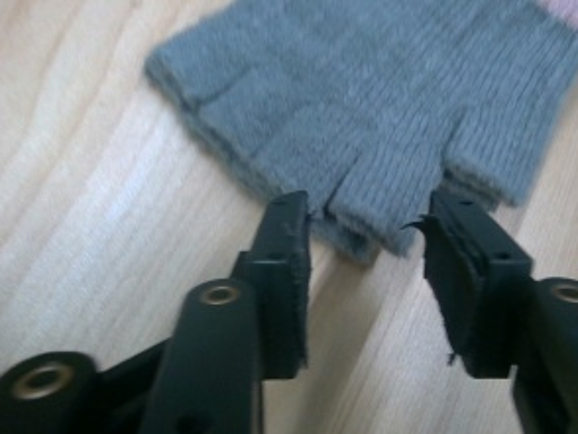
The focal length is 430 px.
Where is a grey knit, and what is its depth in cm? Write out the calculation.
Position in the image: (362, 103)
Edges: (193, 130), (549, 130)
Apparent span = 549 − 193 = 356 px
Real span ≈ 11.6 cm
Depth = focal length × real span ÷ apparent span = 430 × 11.6 ÷ 356 = 14.0 cm
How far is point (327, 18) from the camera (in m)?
0.146
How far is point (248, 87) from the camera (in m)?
0.134
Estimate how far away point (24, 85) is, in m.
0.130
